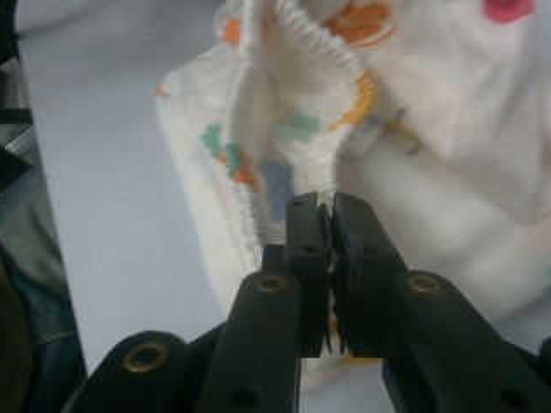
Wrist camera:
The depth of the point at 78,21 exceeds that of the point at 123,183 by 7.2 cm.
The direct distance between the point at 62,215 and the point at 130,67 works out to 9.6 cm.
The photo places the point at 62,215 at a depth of 21.2 cm.
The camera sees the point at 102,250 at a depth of 19.1 cm.
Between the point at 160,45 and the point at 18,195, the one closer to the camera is the point at 160,45.
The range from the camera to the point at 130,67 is 22.9 cm.
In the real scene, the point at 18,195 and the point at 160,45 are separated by 22.6 cm, point to point.
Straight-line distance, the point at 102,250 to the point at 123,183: 3.6 cm.
